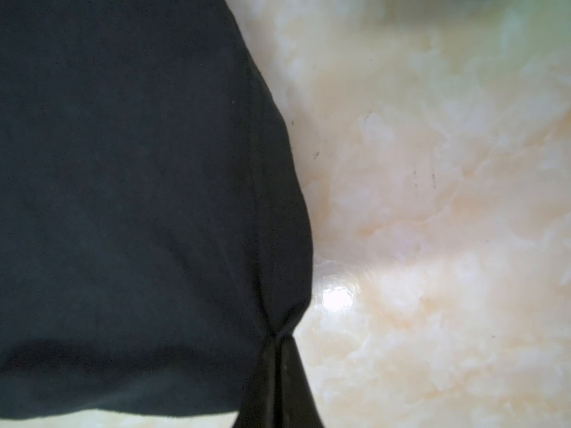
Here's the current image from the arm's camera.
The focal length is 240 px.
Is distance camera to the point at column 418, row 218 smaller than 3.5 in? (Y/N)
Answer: N
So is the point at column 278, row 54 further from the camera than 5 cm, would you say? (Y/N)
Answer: Y
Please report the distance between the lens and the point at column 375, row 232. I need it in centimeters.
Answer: 13.9 cm
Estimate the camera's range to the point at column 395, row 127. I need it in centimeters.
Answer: 13.2 cm
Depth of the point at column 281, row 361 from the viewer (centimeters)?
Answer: 8.0 cm
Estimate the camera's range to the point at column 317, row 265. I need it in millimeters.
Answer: 140 mm
